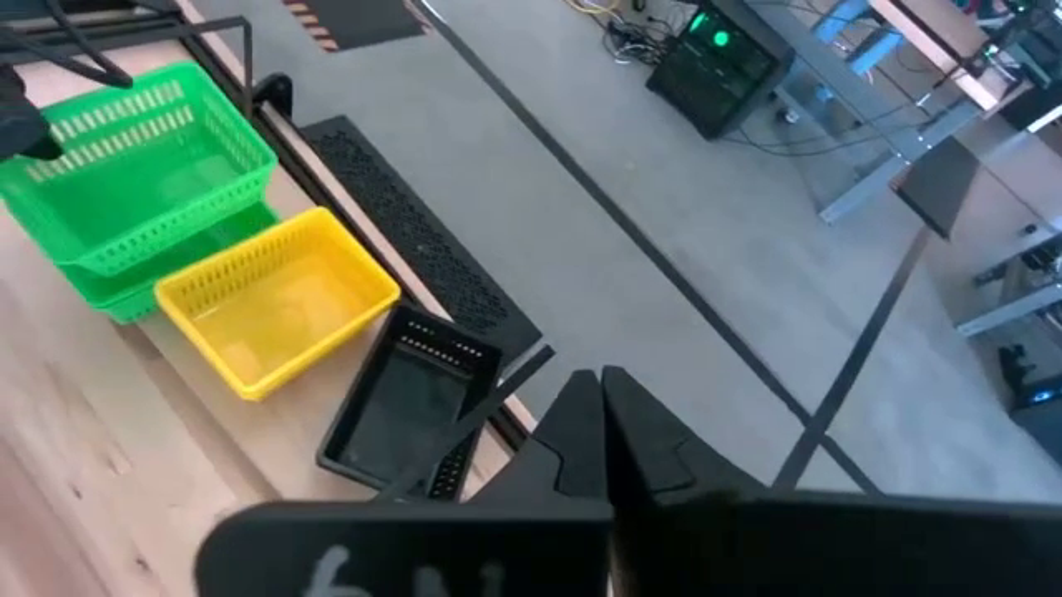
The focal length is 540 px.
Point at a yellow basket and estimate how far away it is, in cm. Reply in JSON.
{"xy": [277, 297], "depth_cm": 49.8}
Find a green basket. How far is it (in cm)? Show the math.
Pixel: (168, 163)
Edge pixels: (94, 93), (174, 244)
Size in the image = √((174 − 94)² + (244 − 93)²) = 171 px
Actual size ≈ 13.7 cm
Depth = focal length × actual size ÷ size in the image = 540 × 13.7 ÷ 171 = 43.3 cm
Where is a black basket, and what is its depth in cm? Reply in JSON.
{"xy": [425, 380], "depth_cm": 51.9}
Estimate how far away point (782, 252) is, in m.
2.56
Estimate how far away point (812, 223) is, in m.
2.81
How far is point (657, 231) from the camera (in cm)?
225.1
